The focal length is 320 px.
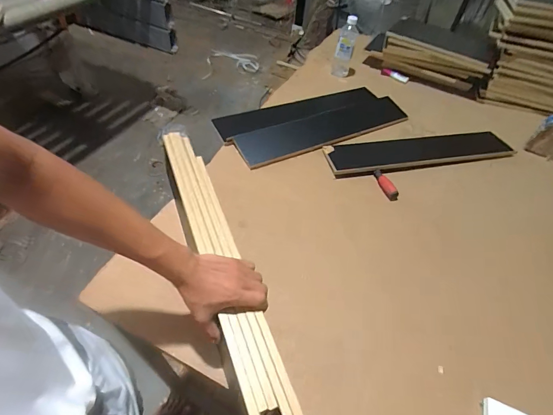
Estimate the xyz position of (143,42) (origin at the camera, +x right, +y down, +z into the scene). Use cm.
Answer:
(-78.6, -98.0, 189.0)

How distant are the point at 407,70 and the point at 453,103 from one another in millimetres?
215

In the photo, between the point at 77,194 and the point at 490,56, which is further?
the point at 490,56

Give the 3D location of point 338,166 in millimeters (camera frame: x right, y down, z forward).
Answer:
(168, -111, 855)

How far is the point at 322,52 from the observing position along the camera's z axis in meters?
1.19

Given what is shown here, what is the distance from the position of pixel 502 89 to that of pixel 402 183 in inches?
27.37

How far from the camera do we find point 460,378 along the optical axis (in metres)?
0.55

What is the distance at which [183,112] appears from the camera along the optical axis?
7.725ft

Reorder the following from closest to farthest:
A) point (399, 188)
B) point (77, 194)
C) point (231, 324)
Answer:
point (77, 194), point (231, 324), point (399, 188)

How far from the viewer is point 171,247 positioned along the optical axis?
17.89 inches

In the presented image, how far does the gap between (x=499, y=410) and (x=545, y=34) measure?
3.821ft

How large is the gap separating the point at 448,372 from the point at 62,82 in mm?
2869

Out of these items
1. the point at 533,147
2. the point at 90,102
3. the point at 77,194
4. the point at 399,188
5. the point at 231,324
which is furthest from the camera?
the point at 90,102

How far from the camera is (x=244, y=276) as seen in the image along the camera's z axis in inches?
19.20

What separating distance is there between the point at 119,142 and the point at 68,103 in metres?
0.69

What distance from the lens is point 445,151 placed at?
93.5 centimetres

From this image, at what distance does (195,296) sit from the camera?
46.2 cm

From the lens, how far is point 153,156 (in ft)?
6.69

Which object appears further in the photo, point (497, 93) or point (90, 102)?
point (90, 102)

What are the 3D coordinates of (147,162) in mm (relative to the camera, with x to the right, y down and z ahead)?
(-819, -285, 2038)

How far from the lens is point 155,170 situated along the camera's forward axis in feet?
6.54

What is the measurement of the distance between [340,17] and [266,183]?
2.28 metres

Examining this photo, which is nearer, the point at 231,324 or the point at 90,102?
the point at 231,324
